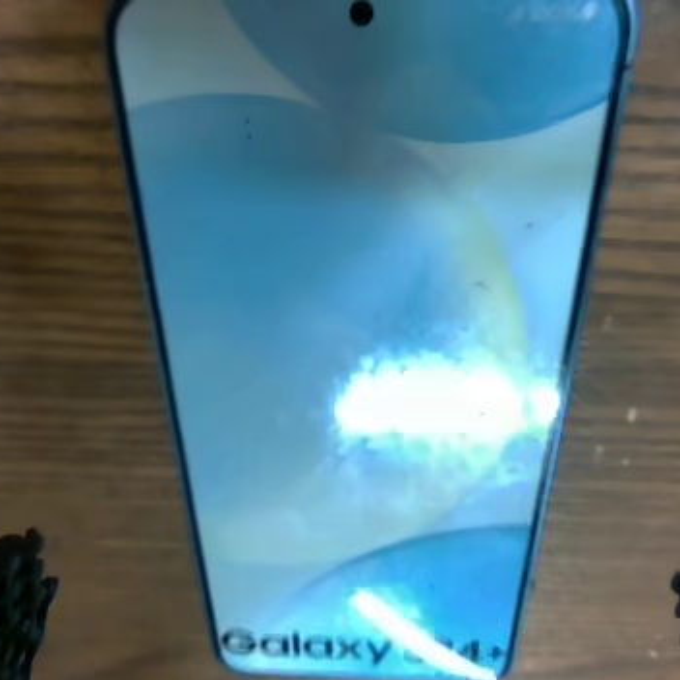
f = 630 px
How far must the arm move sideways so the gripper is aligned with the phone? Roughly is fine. 5 millimetres right.
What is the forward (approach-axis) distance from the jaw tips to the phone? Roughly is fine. 27 millimetres.
